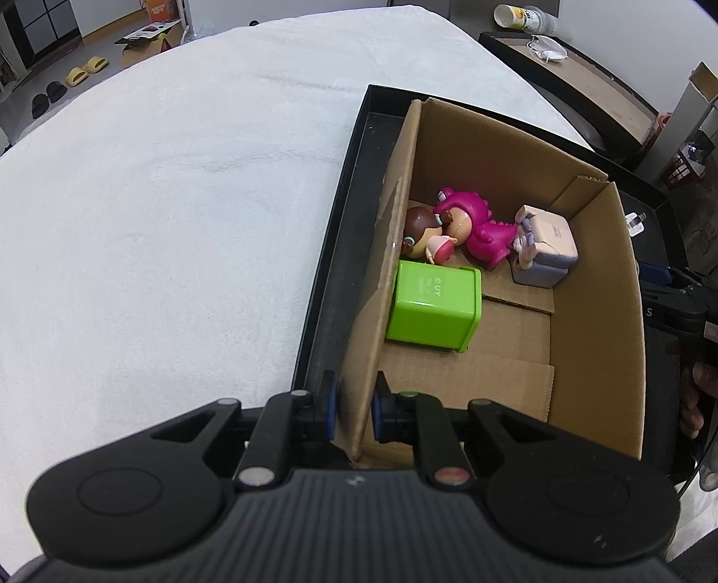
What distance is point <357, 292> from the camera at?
~23.6 centimeters
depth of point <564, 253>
~20.2 centimeters
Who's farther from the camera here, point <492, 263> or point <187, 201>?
point <187, 201>
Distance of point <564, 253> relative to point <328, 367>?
~18.4 centimeters
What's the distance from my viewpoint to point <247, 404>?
~20.4 centimeters
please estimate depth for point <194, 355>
~21.3 centimeters
